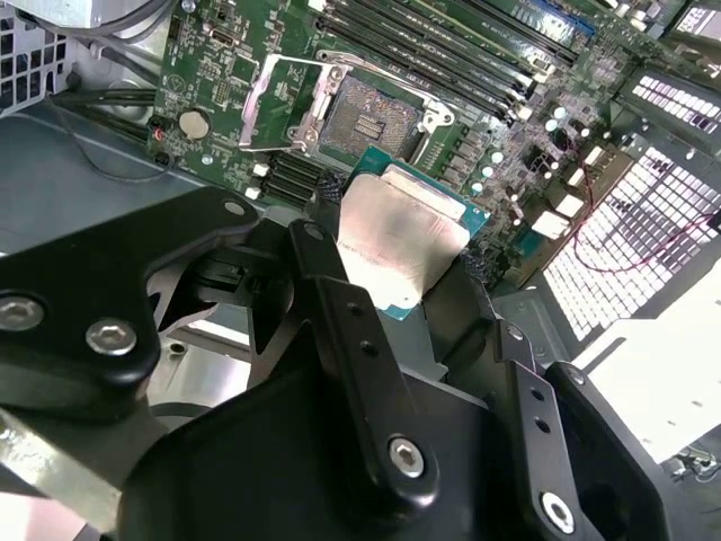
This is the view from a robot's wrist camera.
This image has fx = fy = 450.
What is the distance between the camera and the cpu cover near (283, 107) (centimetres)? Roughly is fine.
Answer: Close to 31 cm.
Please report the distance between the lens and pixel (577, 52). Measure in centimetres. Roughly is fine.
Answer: Its depth is about 28 cm.
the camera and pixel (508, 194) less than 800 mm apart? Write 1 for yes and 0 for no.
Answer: 1
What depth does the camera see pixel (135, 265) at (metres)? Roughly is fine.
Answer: That's 0.08 m.
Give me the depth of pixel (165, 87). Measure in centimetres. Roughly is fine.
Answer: The camera is 30 cm from pixel (165, 87).
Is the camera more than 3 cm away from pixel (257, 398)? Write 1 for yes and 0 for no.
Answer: 1
